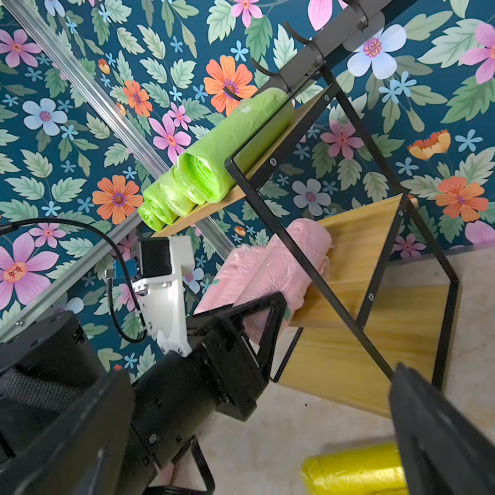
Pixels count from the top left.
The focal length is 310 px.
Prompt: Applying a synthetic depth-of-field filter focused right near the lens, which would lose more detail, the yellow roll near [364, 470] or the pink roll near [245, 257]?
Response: the pink roll

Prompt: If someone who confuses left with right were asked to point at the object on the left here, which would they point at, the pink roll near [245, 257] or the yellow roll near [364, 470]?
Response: the yellow roll

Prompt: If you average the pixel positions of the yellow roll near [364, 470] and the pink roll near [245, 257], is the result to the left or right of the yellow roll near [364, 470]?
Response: left

